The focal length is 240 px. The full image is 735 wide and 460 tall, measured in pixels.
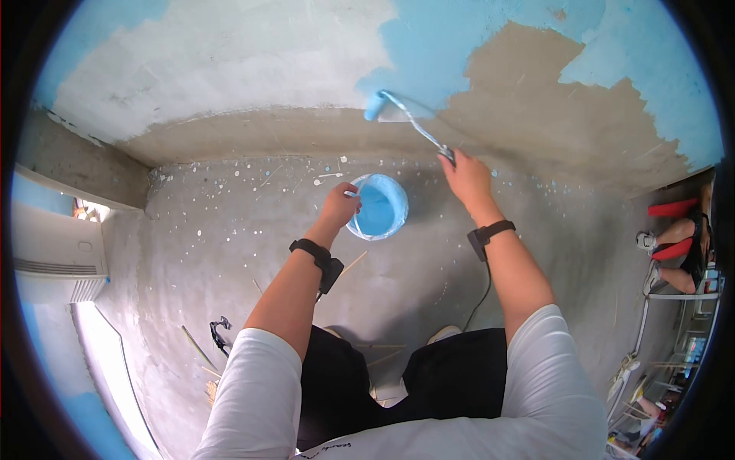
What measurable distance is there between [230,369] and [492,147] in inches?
31.57

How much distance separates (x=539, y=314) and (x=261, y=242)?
2.588ft

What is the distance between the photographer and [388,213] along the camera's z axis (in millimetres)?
730

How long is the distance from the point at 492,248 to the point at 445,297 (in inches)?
15.29

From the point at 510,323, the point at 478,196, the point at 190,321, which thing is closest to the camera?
the point at 510,323

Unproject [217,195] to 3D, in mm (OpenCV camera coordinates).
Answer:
(-584, -86, 760)

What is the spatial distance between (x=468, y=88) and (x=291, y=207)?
2.080 ft

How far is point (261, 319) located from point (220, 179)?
737mm

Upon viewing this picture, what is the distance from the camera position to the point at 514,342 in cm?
26.2

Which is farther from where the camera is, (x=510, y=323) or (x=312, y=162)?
(x=312, y=162)

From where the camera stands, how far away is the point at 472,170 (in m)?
0.436

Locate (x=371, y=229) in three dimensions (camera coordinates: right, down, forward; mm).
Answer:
(1, 32, 733)

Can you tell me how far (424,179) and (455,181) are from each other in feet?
1.038

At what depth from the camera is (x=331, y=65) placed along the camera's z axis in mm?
357

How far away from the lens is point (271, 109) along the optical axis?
19.37 inches

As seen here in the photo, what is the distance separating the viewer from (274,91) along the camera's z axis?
0.425m

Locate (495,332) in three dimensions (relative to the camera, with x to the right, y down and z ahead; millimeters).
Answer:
(264, 241, 410)

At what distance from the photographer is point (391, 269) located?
0.730m

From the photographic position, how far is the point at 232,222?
752 mm

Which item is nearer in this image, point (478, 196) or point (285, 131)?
point (478, 196)

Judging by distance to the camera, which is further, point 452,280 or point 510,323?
point 452,280

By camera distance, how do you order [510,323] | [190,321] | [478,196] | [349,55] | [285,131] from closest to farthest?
[510,323] < [349,55] < [478,196] < [285,131] < [190,321]

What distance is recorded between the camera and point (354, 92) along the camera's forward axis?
435 mm
